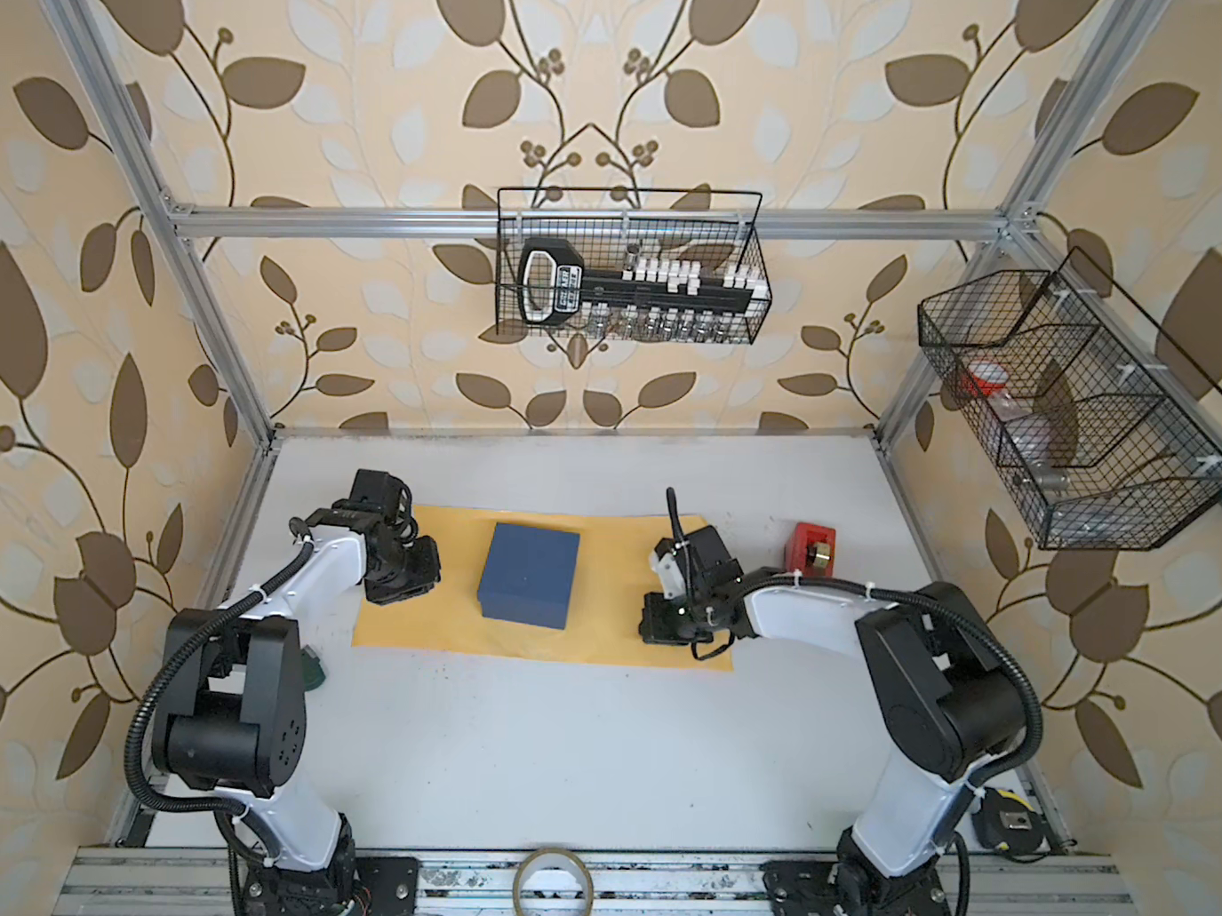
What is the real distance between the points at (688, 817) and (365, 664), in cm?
48.0
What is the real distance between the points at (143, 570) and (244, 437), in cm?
38.7
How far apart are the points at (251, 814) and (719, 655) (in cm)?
52.4
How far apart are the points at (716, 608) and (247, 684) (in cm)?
48.6
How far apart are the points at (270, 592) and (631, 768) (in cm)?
53.8
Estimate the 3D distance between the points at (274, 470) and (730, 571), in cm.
82.0
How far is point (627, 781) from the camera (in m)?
0.835
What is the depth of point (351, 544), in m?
0.642
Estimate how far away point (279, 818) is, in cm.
54.8
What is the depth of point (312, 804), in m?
0.617
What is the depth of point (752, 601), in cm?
69.0
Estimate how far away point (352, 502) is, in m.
0.756
